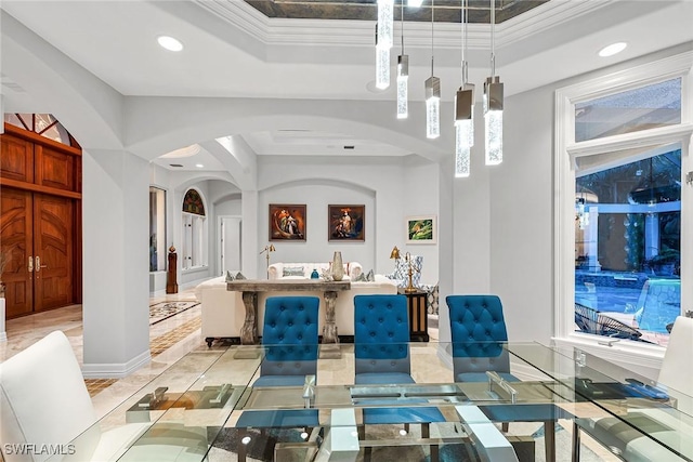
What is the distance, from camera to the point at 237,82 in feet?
9.96

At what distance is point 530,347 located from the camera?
8.59 ft

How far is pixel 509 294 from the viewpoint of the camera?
3.31 meters

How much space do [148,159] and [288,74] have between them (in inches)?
78.3

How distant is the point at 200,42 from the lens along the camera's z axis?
2391 mm

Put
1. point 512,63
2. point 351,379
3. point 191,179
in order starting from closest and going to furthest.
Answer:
point 512,63 < point 351,379 < point 191,179

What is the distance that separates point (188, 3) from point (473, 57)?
2.17 metres

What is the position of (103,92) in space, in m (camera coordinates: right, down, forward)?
(-2.17, -1.23, 2.99)

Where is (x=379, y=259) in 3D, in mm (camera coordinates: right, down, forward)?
(758, 646, 7703)

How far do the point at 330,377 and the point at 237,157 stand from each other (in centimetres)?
406

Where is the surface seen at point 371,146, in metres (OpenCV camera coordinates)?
(0.54, -1.78, 7.07)

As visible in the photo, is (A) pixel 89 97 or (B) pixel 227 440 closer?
(B) pixel 227 440

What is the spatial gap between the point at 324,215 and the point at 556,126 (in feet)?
18.4

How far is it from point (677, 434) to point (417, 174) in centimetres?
644

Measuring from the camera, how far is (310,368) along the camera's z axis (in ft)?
7.84

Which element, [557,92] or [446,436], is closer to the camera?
[446,436]

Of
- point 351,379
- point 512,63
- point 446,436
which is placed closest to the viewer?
point 446,436

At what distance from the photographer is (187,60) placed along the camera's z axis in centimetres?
264

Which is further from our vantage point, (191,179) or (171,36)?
(191,179)

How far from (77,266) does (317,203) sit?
201 inches

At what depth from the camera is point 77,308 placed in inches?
252

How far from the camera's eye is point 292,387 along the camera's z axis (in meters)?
1.98

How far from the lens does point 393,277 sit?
6.65 metres
